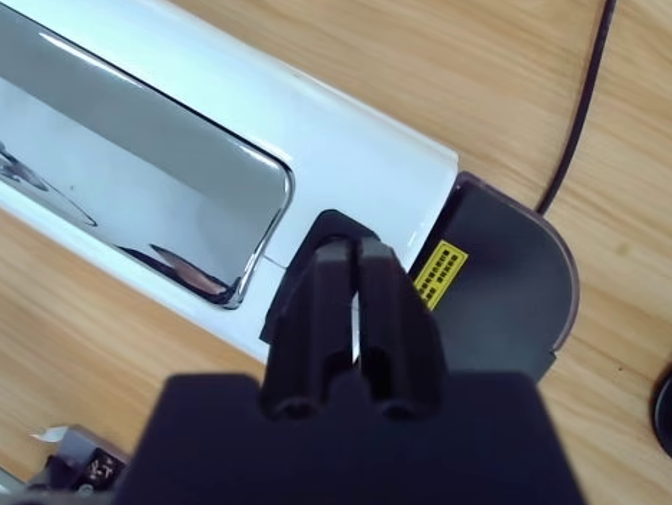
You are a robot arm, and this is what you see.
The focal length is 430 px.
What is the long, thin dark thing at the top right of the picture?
A dark cable

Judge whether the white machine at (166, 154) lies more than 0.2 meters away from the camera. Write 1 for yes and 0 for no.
0

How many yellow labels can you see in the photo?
There is one yellow label.

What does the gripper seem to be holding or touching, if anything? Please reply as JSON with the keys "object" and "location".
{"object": "black tab or patch", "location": "near the end of the white device"}

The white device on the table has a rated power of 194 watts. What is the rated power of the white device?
The white device is rated at 194 watts.

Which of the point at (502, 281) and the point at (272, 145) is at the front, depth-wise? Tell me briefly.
The point at (272, 145) is the nearer one.

